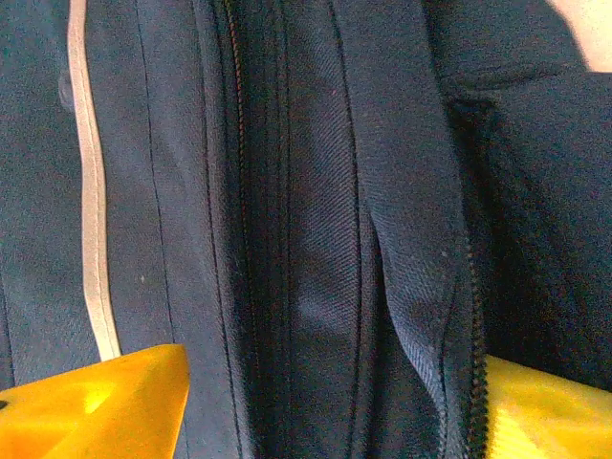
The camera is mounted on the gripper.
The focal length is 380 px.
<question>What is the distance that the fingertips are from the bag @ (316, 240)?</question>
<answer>3.1 centimeters</answer>
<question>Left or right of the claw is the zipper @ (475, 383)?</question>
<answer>right</answer>
